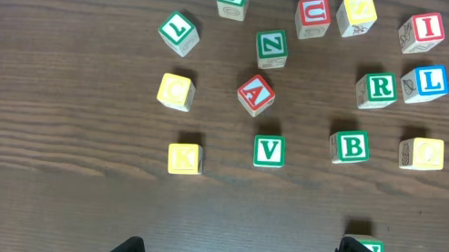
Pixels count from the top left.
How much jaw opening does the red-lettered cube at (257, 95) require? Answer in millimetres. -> Roughly 33 mm.
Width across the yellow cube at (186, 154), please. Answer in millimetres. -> 33 mm
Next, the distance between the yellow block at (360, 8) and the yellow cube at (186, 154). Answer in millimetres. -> roughly 236 mm
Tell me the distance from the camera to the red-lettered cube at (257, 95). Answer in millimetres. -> 303 mm.
